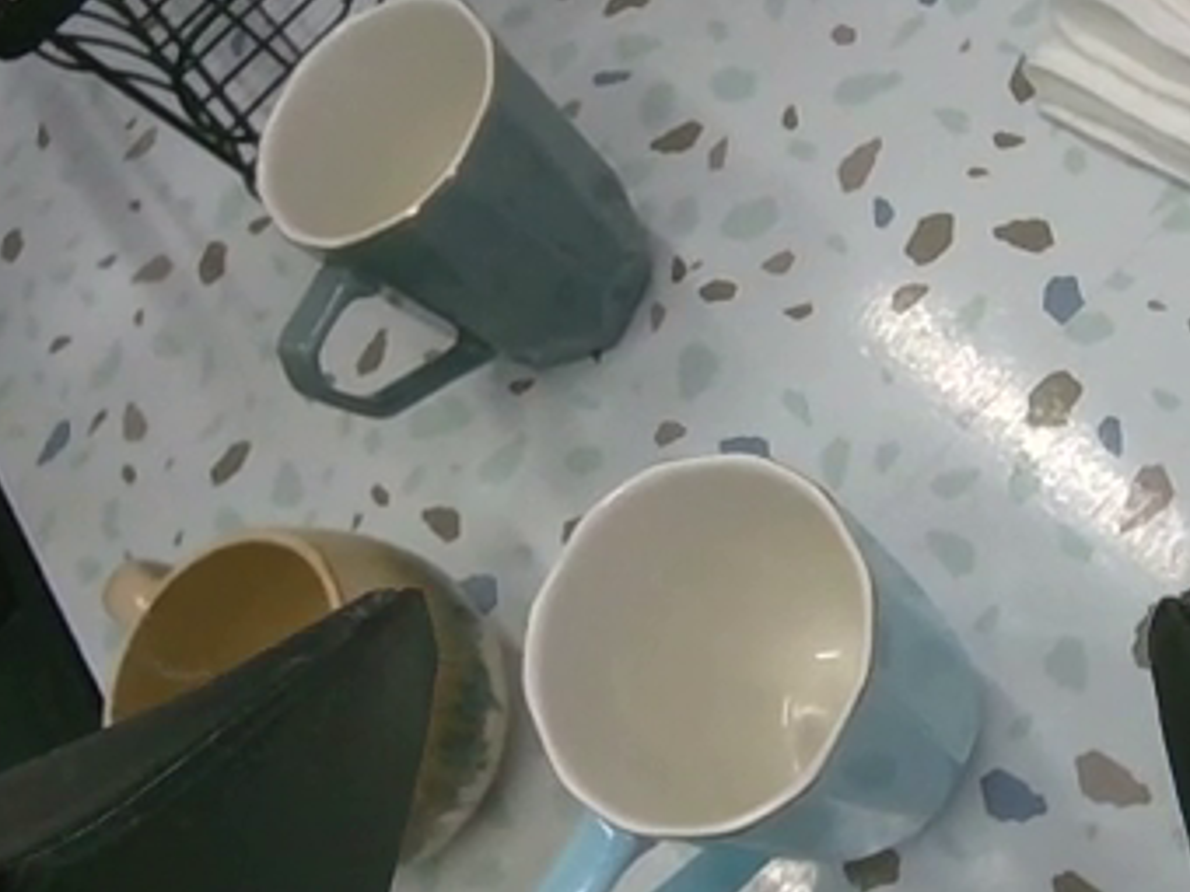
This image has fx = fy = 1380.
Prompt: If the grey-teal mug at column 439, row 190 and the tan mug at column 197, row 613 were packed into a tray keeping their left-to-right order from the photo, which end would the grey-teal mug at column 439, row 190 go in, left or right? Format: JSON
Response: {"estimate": "right"}

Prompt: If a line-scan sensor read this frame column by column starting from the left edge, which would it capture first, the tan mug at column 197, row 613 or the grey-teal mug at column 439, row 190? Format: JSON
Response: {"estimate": "the tan mug"}

